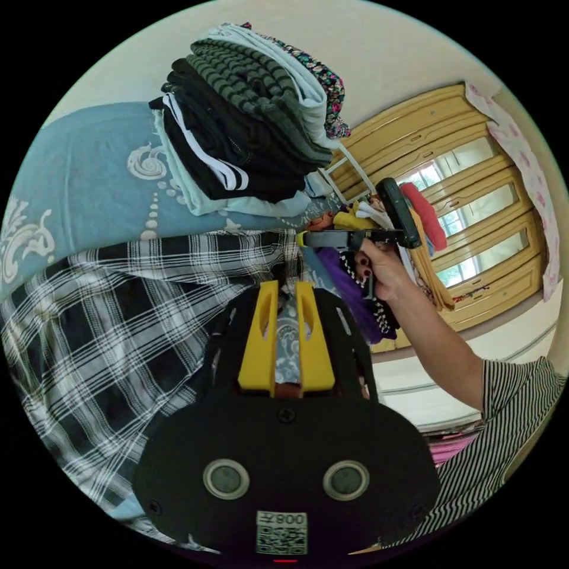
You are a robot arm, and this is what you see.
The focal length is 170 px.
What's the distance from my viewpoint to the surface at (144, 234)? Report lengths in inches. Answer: 8.1 in.
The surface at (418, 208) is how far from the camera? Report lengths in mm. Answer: 718 mm.
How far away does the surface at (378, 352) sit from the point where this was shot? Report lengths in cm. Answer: 207.6 cm.
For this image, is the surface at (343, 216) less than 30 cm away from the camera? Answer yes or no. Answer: No.
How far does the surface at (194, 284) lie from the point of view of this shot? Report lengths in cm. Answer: 24.3 cm.
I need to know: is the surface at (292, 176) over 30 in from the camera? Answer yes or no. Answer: No.
